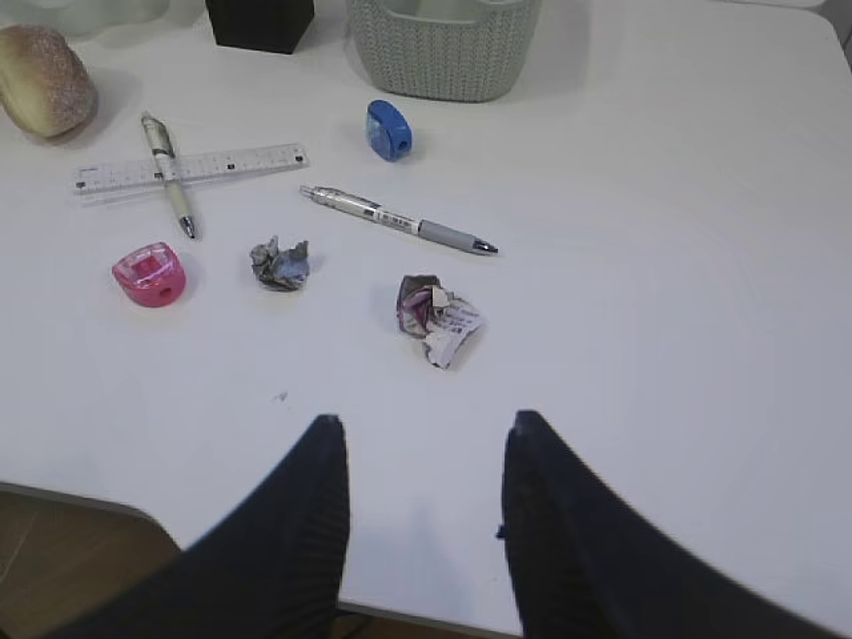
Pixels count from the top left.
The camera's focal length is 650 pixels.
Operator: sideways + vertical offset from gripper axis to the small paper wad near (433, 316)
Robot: 1.1 cm to the right / 10.0 cm down
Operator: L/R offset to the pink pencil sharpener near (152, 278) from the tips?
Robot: 16.0 cm to the left
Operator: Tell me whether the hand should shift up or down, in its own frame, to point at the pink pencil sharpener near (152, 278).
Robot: down
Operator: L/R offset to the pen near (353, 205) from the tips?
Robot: 4.2 cm to the left
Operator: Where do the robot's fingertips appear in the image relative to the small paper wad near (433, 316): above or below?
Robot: below
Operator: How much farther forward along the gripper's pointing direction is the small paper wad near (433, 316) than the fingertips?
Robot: approx. 25.0 cm
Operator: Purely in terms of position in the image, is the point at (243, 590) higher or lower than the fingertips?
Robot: lower
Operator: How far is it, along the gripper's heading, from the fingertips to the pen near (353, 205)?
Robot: approx. 34.3 cm
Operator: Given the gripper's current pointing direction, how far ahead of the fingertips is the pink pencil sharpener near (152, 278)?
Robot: approx. 27.4 cm
